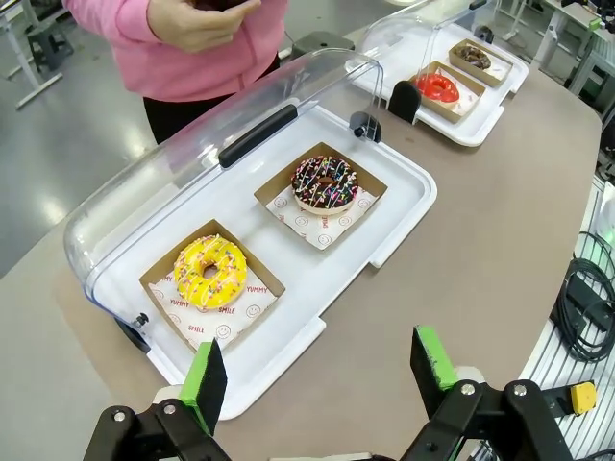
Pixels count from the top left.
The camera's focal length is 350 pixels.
Which half of the frame is the worse place to drop a tool that must not touch the donut box at column 501, row 67, right or left?
Right

As the camera sees it, on which side, left or right, is the yellow donut at column 208, row 293 free to be touched without a sideways swipe also catching the red-glazed donut at column 436, row 86?
Left

In the camera's image, would moving the red-glazed donut at column 436, row 86 straight to the right head it toward the yellow donut at column 208, row 293?
No

If a portrait-mode effect kept the foreground crisp and blurred the background, which of the red-glazed donut at column 436, row 86 or the yellow donut at column 208, row 293 would end up sharper?
The yellow donut

Someone says the yellow donut at column 208, row 293 is farther from the camera than the red-glazed donut at column 436, row 86. Are they right?
No

